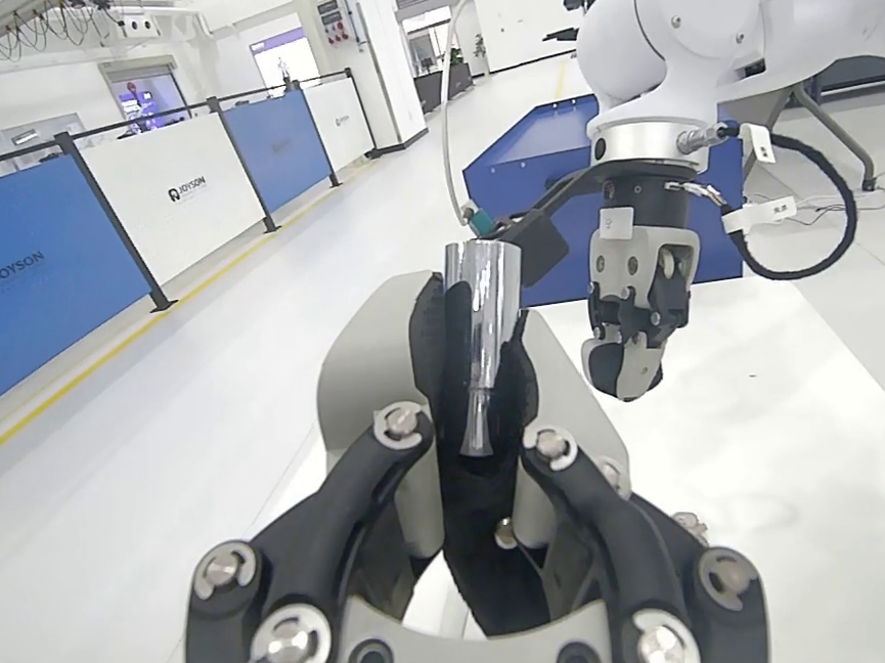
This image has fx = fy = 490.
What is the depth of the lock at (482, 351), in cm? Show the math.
Physical size ≈ 5.1 cm
Endpoints: (482, 239), (482, 456)
Size in pixels = 456 - 239 = 217 px
Depth = focal length * physical size / size in pixels = 490 * 5.1 / 217 = 11.5 cm
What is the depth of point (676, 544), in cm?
7.8
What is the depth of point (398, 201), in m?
4.220
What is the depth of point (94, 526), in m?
1.532
